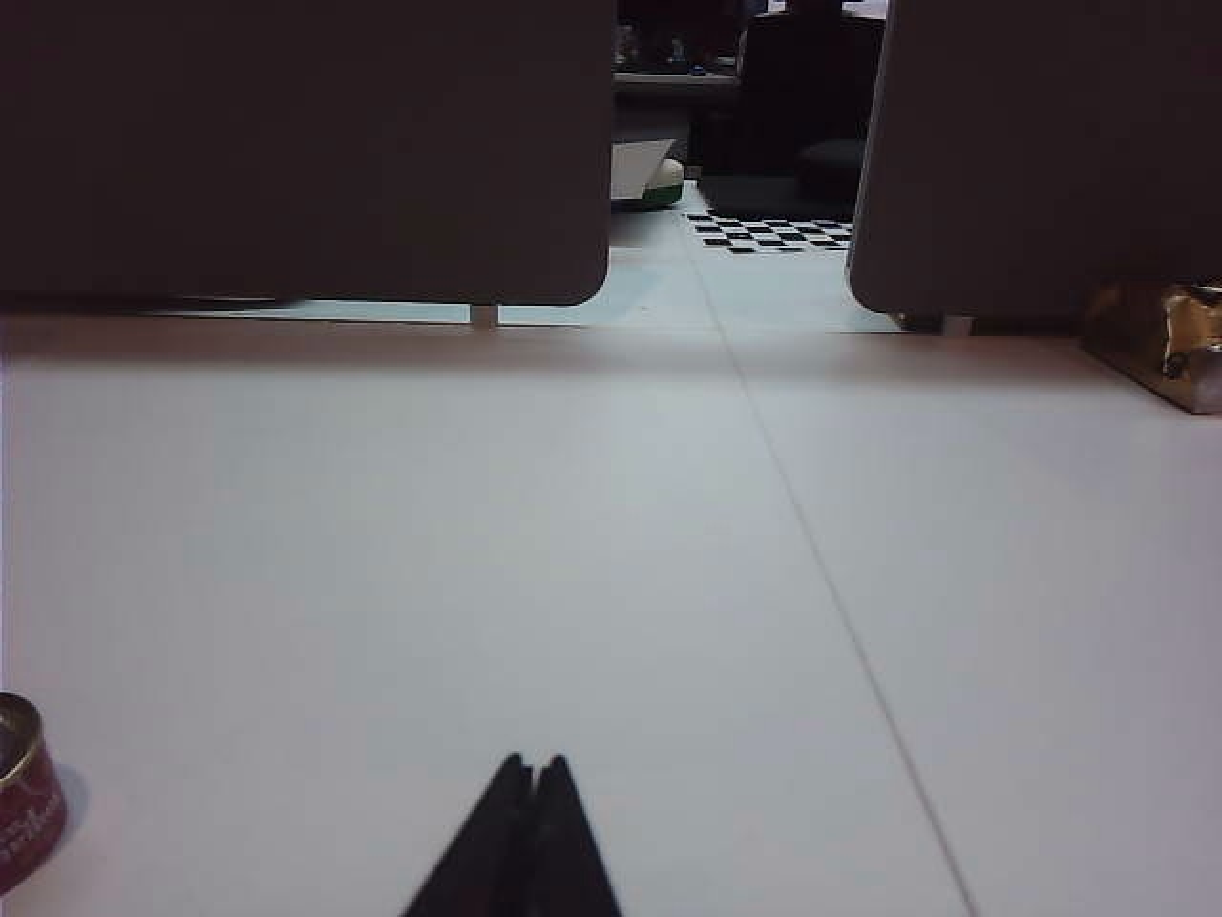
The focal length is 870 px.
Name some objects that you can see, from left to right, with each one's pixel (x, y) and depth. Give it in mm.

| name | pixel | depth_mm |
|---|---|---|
| dark red tin can | [33, 807] | 261 |
| black and white checkerboard | [730, 235] | 1043 |
| black office chair | [806, 62] | 2630 |
| shiny gold package | [1167, 339] | 638 |

